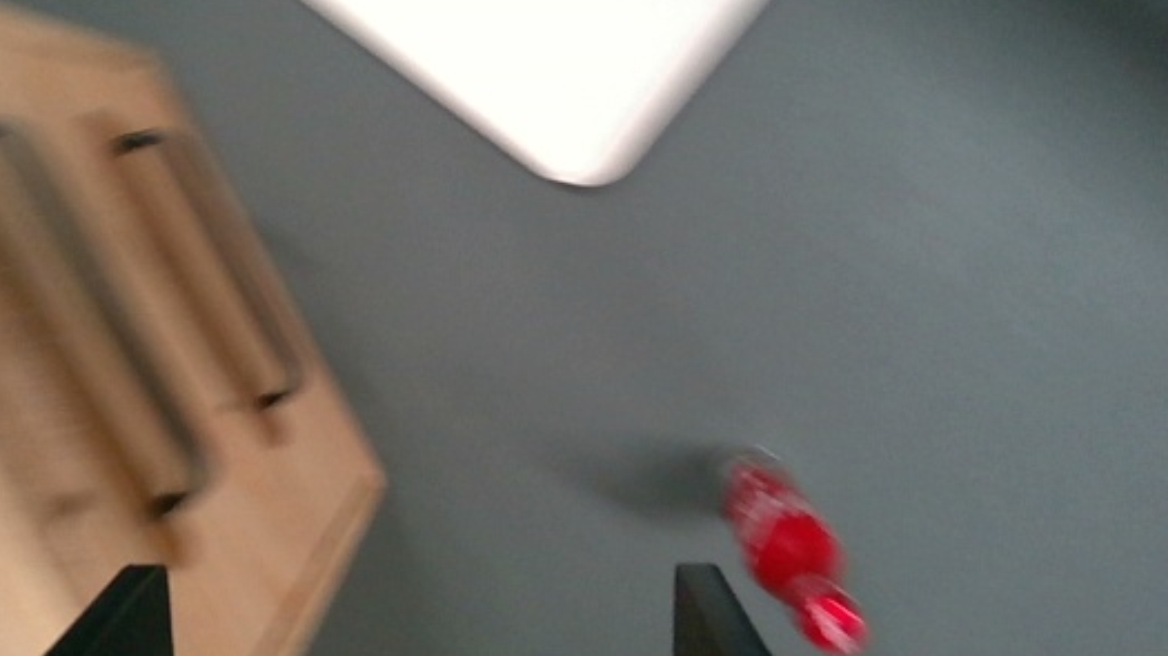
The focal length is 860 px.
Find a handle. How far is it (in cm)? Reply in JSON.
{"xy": [161, 163], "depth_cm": 48.6}
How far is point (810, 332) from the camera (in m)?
0.574
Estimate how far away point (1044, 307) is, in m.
0.555
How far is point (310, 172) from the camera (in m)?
0.591
